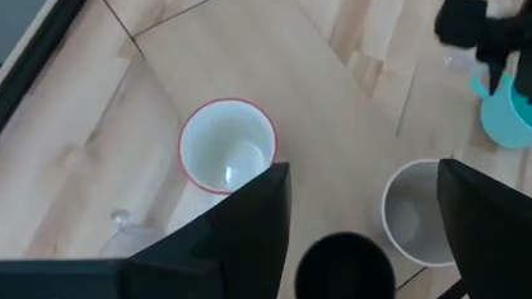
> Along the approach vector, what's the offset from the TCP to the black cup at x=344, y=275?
Approximately 0.171 m
